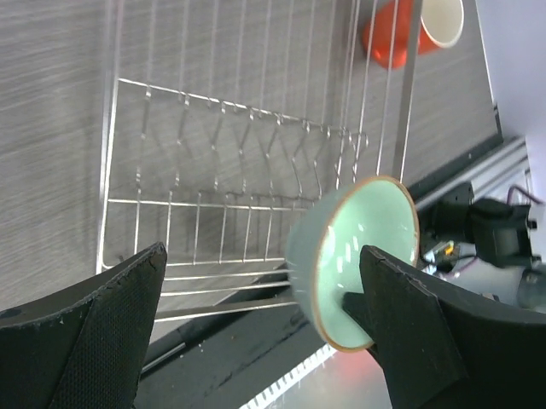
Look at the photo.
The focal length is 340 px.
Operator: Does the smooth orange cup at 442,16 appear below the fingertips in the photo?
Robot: no
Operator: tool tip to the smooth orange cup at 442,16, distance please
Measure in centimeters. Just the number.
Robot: 41.9
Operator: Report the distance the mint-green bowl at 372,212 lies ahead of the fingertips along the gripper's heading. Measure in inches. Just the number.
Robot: 3.0
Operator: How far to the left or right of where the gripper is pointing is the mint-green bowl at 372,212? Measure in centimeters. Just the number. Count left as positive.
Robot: -7.9
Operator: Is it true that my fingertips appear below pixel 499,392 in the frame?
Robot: no
